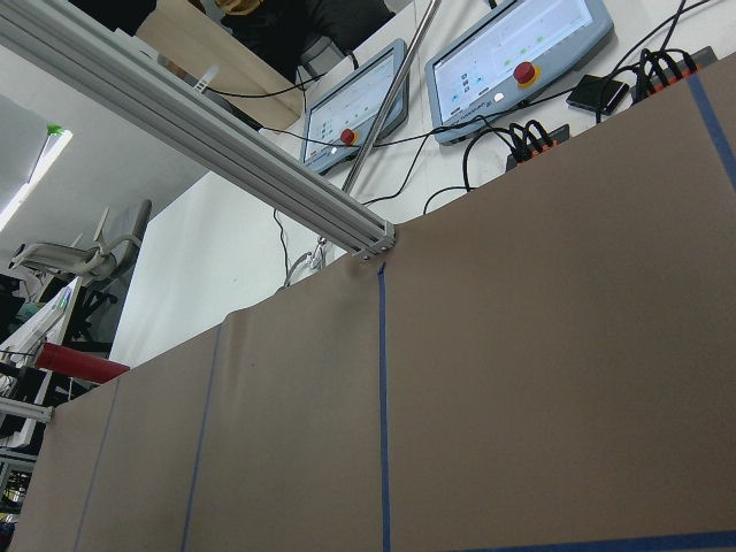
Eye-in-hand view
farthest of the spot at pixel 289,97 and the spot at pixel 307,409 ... the spot at pixel 289,97
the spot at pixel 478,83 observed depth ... 85.2cm
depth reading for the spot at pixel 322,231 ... 68.2cm
